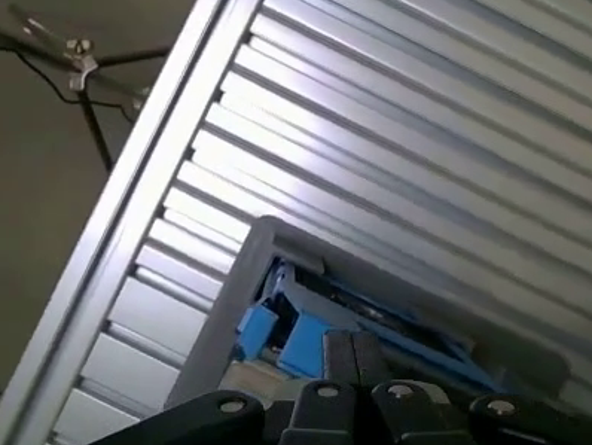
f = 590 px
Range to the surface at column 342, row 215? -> approx. 36.3 centimetres
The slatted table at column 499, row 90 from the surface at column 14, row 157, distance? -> approx. 113.0 centimetres
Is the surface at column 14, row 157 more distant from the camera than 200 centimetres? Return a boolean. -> false
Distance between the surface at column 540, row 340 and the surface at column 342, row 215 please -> approx. 14.8 centimetres
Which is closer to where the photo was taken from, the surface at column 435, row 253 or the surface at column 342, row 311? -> the surface at column 342, row 311
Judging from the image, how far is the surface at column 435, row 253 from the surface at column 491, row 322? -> approx. 5.6 centimetres
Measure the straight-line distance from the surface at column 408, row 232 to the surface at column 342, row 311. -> approx. 13.1 centimetres
